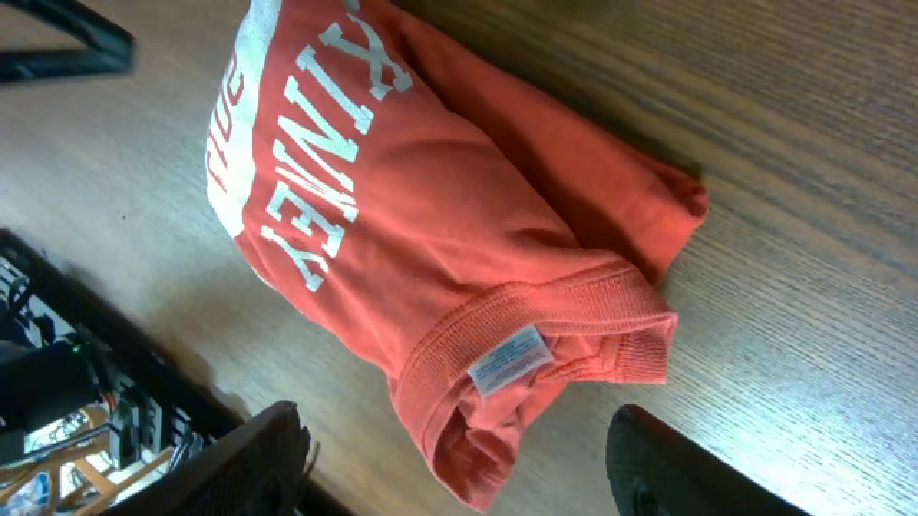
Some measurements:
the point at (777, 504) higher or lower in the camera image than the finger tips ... lower
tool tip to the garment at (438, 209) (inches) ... 4
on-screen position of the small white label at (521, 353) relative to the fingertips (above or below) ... above
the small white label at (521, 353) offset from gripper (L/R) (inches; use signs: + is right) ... 1
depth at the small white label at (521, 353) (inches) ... 7
